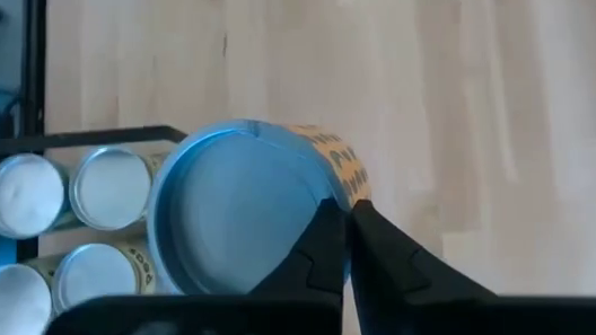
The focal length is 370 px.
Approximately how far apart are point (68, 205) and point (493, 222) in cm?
43.2

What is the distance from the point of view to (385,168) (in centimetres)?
43.0

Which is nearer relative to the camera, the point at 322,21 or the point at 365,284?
the point at 365,284

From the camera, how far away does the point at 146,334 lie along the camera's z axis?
0.036 meters

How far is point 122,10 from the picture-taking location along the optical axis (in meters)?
0.463

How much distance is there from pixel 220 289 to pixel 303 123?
329 mm

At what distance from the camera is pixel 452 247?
0.419 metres

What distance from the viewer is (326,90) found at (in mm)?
440

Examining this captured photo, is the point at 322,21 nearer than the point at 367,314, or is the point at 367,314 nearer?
the point at 367,314

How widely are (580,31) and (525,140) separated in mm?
153

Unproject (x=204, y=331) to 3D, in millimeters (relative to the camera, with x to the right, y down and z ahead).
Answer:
(-9, 16, 35)

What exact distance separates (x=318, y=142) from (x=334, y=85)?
34.4 cm

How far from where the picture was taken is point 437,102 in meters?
0.431

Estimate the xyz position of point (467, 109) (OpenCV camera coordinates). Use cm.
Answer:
(20.2, -6.9, 42.8)

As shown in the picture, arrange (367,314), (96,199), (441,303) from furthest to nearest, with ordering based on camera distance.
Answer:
1. (96,199)
2. (367,314)
3. (441,303)

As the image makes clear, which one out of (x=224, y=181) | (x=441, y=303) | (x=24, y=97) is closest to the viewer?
(x=441, y=303)

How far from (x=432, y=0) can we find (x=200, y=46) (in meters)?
0.293

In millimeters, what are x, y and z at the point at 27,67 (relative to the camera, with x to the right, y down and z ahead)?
(-342, -127, 464)

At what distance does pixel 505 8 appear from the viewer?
1.421ft

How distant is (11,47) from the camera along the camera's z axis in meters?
0.467

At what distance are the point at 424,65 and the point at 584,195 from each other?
9.33 inches

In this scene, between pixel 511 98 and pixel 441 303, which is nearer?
pixel 441 303

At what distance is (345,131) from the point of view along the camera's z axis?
435 millimetres
